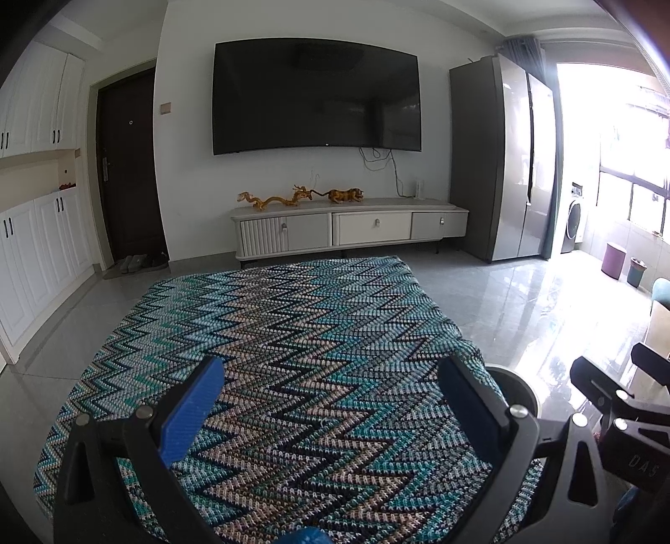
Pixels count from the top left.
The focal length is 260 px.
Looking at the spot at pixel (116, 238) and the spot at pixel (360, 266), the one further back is the spot at pixel (116, 238).
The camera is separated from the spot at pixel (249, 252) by 5.1 feet.
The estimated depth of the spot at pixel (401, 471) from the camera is 0.6 feet.
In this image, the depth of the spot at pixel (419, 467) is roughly 0.6 feet.
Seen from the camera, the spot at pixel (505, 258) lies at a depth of 5.9 feet.
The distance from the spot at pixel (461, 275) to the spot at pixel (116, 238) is 10.2 feet.
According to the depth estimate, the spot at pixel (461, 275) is 5.3 feet from the camera.
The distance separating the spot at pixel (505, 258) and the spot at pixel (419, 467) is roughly 7.1 feet.
